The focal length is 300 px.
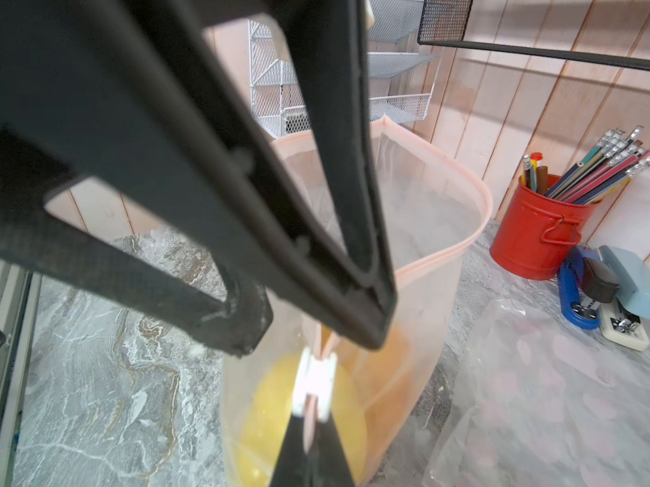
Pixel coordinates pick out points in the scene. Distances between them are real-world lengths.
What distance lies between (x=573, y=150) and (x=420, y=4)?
0.322 m

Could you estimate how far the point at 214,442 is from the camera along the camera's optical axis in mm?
252

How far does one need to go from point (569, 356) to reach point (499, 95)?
428mm

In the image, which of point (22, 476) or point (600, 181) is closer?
point (22, 476)

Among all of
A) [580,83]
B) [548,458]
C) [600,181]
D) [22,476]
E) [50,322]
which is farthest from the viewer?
[580,83]

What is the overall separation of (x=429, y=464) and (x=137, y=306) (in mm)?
280

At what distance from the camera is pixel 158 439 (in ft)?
0.822

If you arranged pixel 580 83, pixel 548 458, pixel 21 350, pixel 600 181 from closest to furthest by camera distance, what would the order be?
1. pixel 548 458
2. pixel 21 350
3. pixel 600 181
4. pixel 580 83

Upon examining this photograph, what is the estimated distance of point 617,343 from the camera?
14.61 inches

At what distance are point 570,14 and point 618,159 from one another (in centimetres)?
23.8

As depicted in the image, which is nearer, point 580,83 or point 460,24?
point 580,83

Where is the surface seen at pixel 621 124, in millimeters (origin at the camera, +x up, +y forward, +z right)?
(154, 436, 412)

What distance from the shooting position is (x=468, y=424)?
0.282 m

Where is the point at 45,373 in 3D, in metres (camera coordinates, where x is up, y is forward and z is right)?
(-0.121, 0.287, -0.280)

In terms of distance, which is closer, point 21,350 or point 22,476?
point 22,476

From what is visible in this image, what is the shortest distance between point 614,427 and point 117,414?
457 mm

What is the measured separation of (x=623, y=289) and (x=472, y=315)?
0.172 metres

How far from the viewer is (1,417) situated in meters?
0.253

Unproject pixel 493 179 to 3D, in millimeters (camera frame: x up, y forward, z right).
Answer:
(117, 594, 324)

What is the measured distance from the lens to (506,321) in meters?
0.378

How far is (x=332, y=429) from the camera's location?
78 millimetres

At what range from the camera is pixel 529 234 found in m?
0.430

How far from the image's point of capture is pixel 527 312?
1.274 ft
